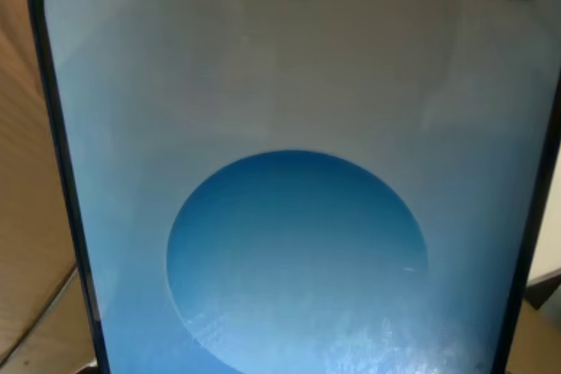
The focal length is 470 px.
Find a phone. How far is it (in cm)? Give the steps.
Position in the image: (307, 114)
Opposite edges: (73, 229), (537, 229)
Size in pixels = 537 - 73 = 464 px
Real size ≈ 8.0 cm
Distance = focal length × real size / size in pixels = 470 × 8.0 / 464 = 8.1 cm
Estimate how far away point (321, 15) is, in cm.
6.7
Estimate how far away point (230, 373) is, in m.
0.091
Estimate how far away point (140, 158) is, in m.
0.077
